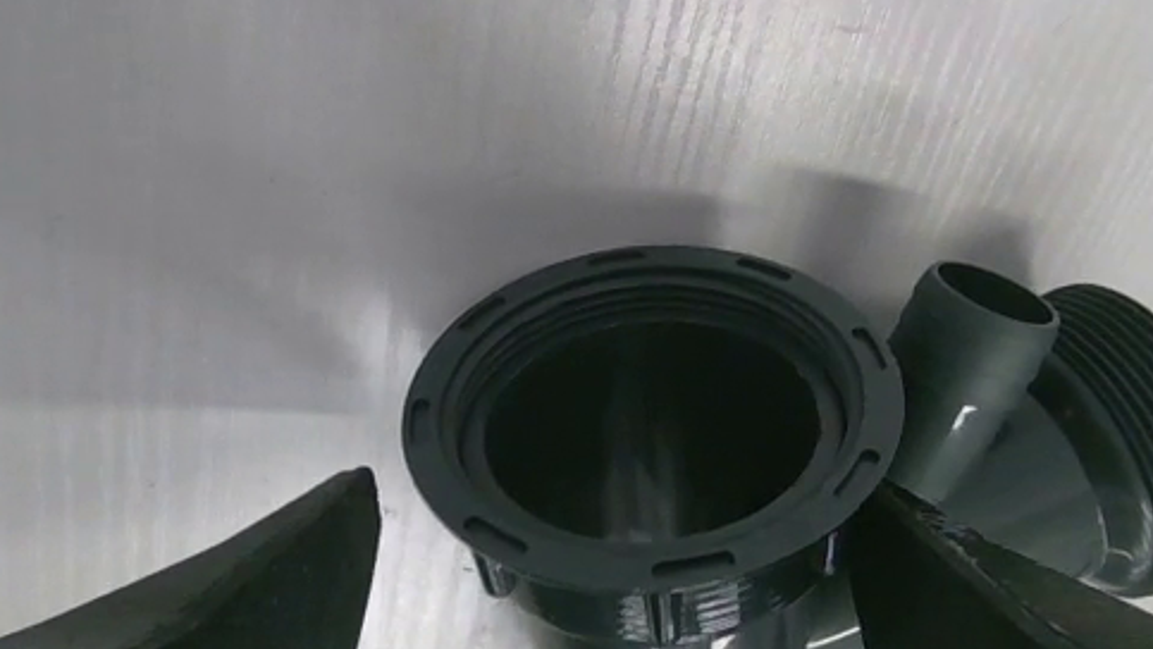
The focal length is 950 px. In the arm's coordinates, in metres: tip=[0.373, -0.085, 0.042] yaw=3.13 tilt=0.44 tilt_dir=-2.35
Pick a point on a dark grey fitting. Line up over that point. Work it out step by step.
Dark grey fitting: pixel (652, 433)
Spot straight below the gripper: (598, 493)
Gap right in the picture ~ 0.010 m
Gap up in the picture ~ 0.007 m
Picture right, in the arm's axes = (cos(yaw), sin(yaw)) = (cos(3.13), sin(3.13)) = (-1.000, 0.012)
Picture up, in the arm's axes = (-sin(yaw), cos(yaw)) = (-0.012, -1.000)
Move = gap right * picture right + gap up * picture up = 0.010 * (-1.000, 0.012) + 0.007 * (-0.012, -1.000) = (-0.010, -0.007) m
New position = tip + move = (0.373, -0.085) + (-0.010, -0.007) = (0.363, -0.092) m
Length of the move = sqrt((-0.010)**2 + (-0.007)**2) = 0.012 m
Already lined up (within 0.02 m)? 0.012 < 0.02, so yes
